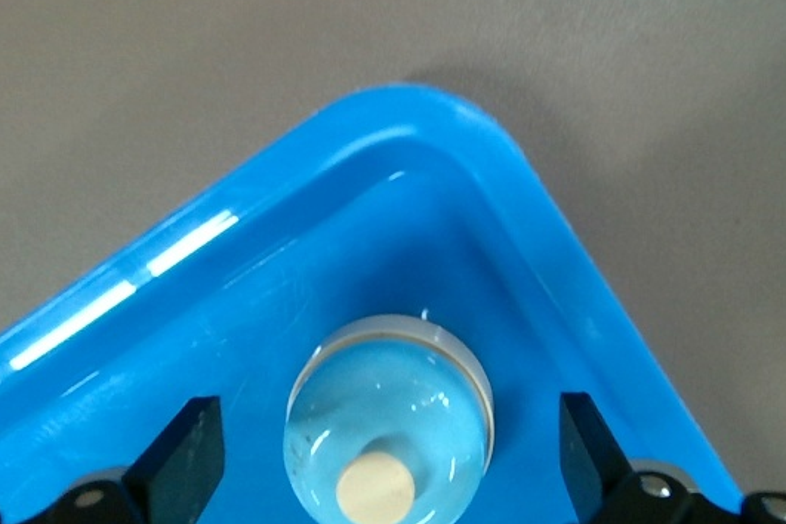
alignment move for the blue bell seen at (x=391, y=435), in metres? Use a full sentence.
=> To center the blue bell seen at (x=391, y=435) on the tool axis, the gripper moves 0.001 m right and 0.003 m down.
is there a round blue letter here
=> no
